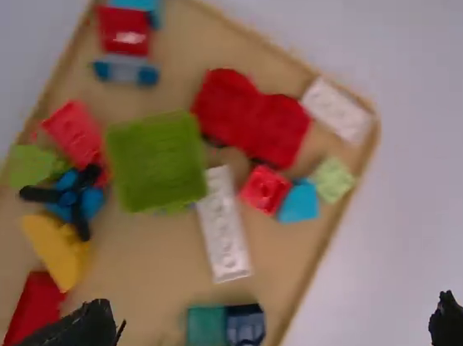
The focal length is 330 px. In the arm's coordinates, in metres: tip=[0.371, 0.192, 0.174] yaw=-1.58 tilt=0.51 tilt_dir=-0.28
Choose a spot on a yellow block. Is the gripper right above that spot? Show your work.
Yellow block: at (58, 246)
Spot straight below the gripper: (239, 249)
Offset right in the image: about -0.136 m
Offset up in the image: about 0.008 m
Image right, in the arm's axes = (cos(yaw), sin(yaw)) = (cos(-1.58), sin(-1.58)) = (-0.009, -1.000)
Image up, in the arm's axes = (-sin(yaw), cos(yaw)) = (1.000, -0.009)
Move = offset right * image right + offset up * image up = -0.136 * (-0.009, -1.000) + 0.008 * (1.000, -0.009) = (0.009, 0.136) m
New position = tip + move = (0.371, 0.192) + (0.009, 0.136) = (0.380, 0.328) m
Distance to move = sqrt(0.009^2 + 0.136^2) = 0.136 m
Lined up (within 0.02 m)? 0.136 >= 0.02, so no
